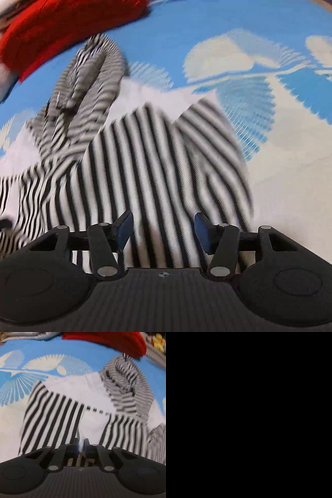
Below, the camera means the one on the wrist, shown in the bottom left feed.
Input: Relative to the camera, is the red cloth @ 110,341 nearer than the spot at pixel 73,409?
(A) No
(B) Yes
Output: A
Input: Distance of the spot at pixel 108,393 from the lens?
(A) 41 centimetres
(B) 26 centimetres
Output: B
Input: What's the spatial distance between the spot at pixel 97,369 and the red cloth @ 110,341?
(A) 10 centimetres
(B) 33 centimetres
(C) 18 centimetres
Output: B
Input: Judge whether the spot at pixel 54,464 lies more than 13 centimetres away from the camera.
(A) Yes
(B) No
Output: B
Input: How far does the spot at pixel 133,396 lie from the point of view of this shot?
(A) 26 centimetres
(B) 17 centimetres
Output: A
Input: depth of the spot at pixel 148,385
(A) 18 centimetres
(B) 31 centimetres
Output: B
Input: Could you estimate how far the spot at pixel 97,369 is from the camera?
(A) 142 centimetres
(B) 33 centimetres
(C) 68 centimetres
(D) 295 centimetres
Output: B
Input: Compute the depth of the spot at pixel 90,387 in camera coordinates.
(A) 26 centimetres
(B) 6 centimetres
(C) 12 centimetres
Output: A
